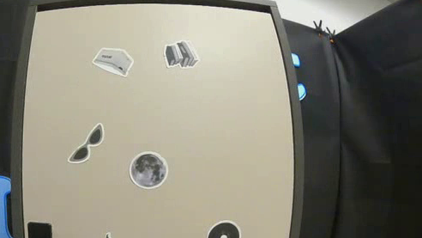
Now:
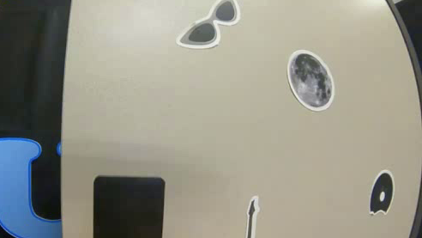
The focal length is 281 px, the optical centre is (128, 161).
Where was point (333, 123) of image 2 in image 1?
[178, 195]
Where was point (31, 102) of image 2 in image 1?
[5, 145]
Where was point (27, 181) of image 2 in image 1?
[2, 211]
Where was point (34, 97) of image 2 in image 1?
[7, 140]
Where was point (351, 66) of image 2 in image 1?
[204, 151]
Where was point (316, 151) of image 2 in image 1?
[163, 214]
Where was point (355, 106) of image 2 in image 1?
[203, 180]
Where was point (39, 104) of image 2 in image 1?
[10, 146]
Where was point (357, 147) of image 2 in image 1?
[202, 209]
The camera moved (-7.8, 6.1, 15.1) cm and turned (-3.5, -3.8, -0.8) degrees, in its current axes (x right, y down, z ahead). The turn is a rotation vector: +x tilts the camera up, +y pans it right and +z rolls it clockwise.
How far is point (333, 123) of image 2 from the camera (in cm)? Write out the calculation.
Match in image 1: (178, 195)
Lens distortion: too large to triangulate
Depth by eye ≈ 17.5 cm
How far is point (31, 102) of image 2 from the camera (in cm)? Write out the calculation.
Match in image 1: (5, 145)
Lens distortion: too large to triangulate
Depth by eye ≈ 68.9 cm
